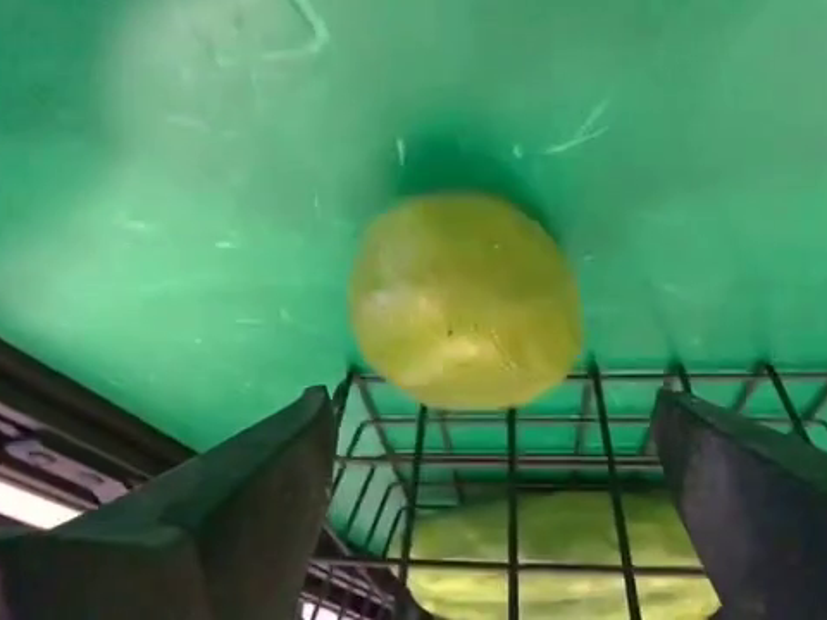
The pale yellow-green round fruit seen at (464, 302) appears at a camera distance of 107 millimetres.
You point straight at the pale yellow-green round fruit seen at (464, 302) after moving 7 millimetres left and 21 millimetres up.
